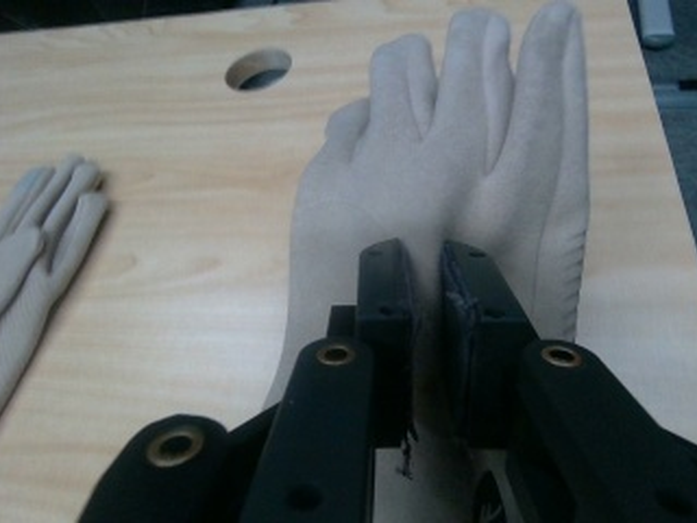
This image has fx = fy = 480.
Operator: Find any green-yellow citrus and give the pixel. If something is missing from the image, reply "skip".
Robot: skip
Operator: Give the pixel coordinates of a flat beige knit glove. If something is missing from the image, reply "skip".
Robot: (458, 173)
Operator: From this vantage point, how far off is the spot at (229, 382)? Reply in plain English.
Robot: From the lens, the spot at (229, 382) is about 21 centimetres away.
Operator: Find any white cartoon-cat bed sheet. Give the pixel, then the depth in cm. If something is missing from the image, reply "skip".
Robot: skip
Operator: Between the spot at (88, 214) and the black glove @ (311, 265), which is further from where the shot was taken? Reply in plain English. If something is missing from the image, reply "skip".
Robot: skip
